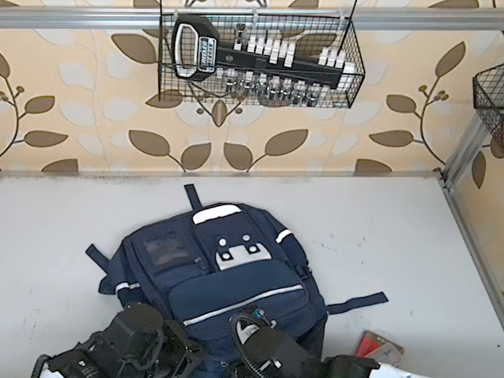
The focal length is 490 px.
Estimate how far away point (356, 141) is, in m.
1.190
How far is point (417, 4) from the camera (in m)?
0.926
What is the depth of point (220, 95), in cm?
111.2
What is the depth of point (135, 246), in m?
1.007
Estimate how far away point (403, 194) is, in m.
1.189
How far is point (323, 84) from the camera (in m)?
0.875
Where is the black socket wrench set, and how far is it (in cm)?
(257, 68), 87.3 cm
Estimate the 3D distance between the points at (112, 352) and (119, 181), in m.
0.664
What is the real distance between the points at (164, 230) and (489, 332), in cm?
68.4
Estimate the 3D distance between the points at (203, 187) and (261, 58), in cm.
42.8
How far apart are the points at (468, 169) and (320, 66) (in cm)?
61.1
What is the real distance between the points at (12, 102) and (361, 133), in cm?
82.3
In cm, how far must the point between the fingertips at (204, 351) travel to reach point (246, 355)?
21.8
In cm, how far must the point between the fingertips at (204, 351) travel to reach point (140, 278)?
21.9
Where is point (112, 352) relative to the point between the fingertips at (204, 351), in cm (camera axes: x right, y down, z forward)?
-12.5, -4.6, -18.0
